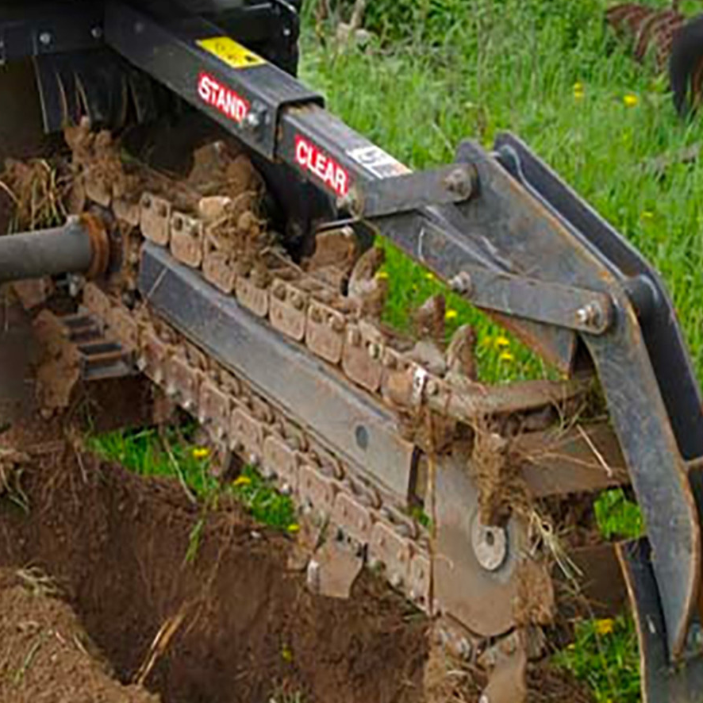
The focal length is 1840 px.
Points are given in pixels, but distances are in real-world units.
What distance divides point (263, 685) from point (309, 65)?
4.26 m

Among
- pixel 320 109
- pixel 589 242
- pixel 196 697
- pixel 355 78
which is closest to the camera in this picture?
pixel 589 242

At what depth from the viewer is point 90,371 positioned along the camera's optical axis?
162 inches

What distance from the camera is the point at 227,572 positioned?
14.2ft

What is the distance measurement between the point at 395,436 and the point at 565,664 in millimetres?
1201

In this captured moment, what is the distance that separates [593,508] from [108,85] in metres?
1.49

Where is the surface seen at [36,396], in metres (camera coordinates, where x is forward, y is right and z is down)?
(4.31, -0.74, 0.11)

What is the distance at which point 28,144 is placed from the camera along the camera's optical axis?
4.14 metres

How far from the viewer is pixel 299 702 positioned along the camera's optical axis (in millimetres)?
4044

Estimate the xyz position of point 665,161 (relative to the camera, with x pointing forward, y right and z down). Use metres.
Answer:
(6.77, 1.15, -0.70)

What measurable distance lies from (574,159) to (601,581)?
4.20m

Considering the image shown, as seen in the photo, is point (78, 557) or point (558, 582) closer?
point (558, 582)

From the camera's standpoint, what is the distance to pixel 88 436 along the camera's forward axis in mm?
4392

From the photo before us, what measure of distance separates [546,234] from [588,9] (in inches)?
259

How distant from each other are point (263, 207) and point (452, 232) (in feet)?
3.13

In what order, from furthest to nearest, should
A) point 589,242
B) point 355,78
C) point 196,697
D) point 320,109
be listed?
point 355,78, point 196,697, point 320,109, point 589,242

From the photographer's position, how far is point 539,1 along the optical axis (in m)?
9.16

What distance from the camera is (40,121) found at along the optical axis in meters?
4.13

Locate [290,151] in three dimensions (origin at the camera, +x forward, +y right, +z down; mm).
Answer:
(3349, -111, -364)

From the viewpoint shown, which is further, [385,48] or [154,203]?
[385,48]

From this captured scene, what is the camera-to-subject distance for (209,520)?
450cm

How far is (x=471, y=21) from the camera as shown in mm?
8981
